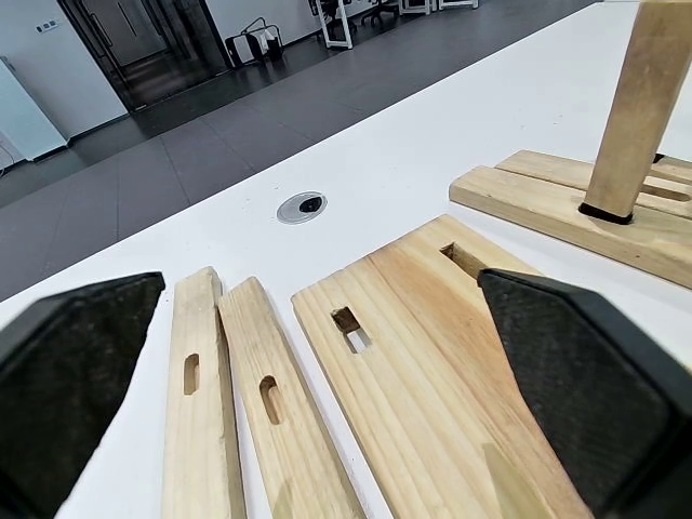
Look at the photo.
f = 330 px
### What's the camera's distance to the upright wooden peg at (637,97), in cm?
About 18.0 centimeters.

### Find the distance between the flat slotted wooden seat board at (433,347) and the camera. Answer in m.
About 0.188 meters.

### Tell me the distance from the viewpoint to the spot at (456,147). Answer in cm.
39.8 centimeters or so.

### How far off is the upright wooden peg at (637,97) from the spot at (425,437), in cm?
Best guess: 21.7 centimeters.

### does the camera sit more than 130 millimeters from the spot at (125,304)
no

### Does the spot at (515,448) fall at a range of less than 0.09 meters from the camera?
no

